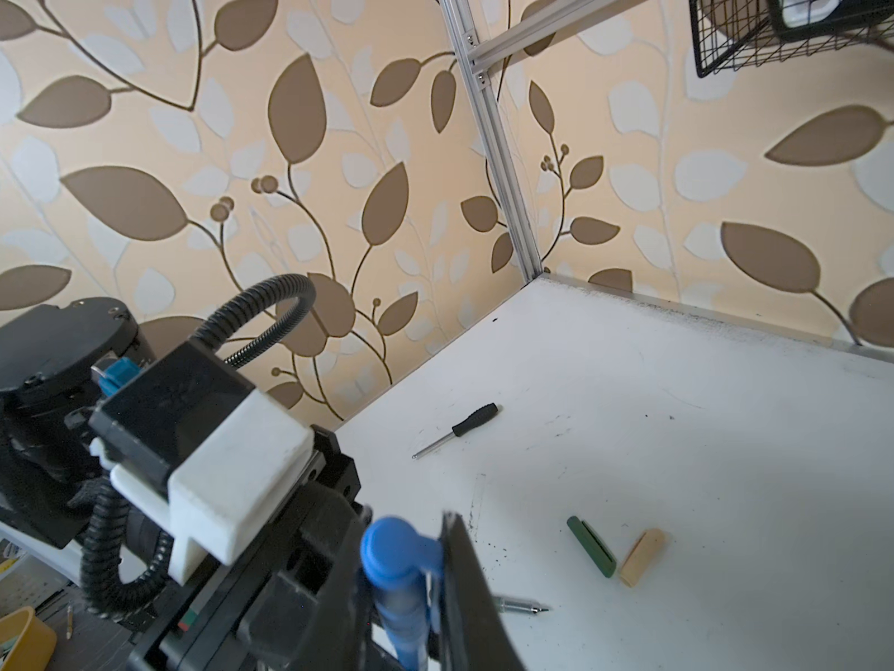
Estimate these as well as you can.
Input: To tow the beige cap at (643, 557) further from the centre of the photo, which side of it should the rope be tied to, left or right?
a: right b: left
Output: a
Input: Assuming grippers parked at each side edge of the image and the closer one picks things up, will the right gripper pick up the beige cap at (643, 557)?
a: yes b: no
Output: a
